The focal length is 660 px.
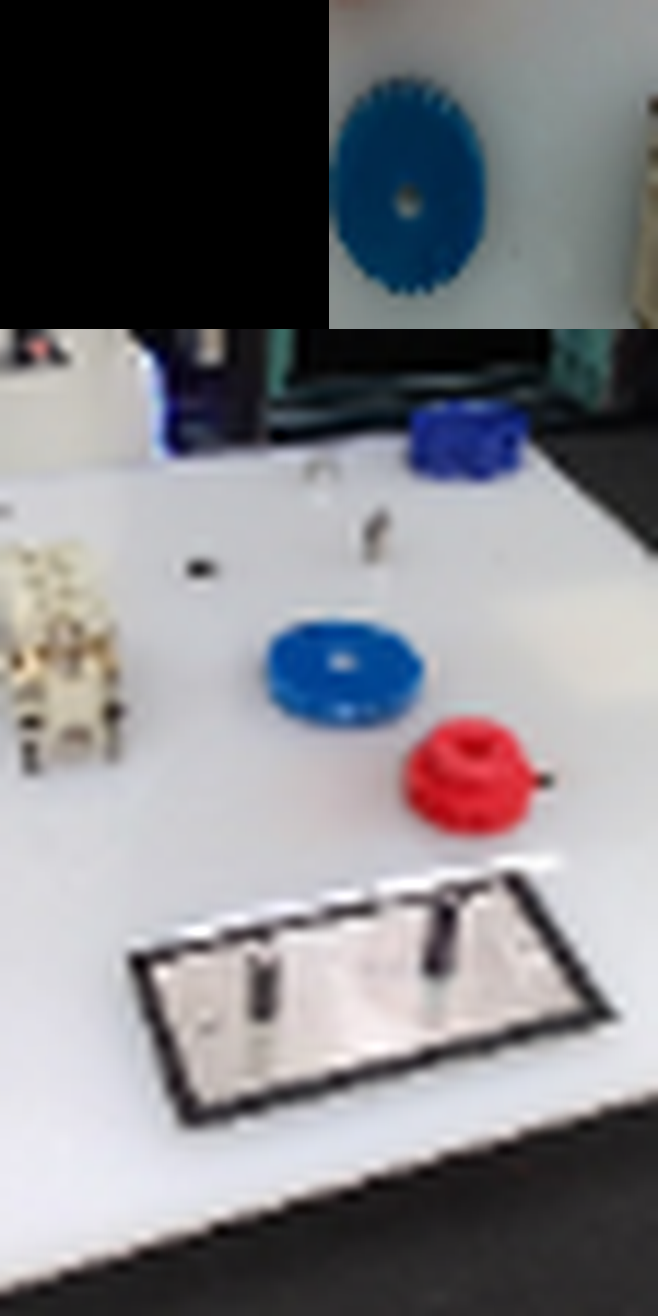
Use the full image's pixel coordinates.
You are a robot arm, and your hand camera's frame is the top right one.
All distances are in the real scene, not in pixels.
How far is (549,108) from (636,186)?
1.78 inches

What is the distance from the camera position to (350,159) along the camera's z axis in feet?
0.83

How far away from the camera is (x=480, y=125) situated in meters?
0.25

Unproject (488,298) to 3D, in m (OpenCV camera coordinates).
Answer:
(-0.002, 0.056, 0.271)

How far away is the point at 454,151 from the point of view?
0.815 ft

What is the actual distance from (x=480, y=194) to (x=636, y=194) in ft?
0.20

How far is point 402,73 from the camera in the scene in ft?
0.82

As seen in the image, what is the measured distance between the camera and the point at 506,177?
0.26 meters

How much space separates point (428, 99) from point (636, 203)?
3.53 inches

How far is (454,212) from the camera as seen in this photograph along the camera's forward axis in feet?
0.84

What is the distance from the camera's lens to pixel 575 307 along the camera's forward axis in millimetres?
268

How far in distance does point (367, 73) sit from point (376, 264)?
0.255 feet

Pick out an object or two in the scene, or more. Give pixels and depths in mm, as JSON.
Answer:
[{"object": "blue gear", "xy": [402, 186], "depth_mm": 254}]

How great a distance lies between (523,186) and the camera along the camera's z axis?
256 mm

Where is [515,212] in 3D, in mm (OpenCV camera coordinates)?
(9, 19, 259)
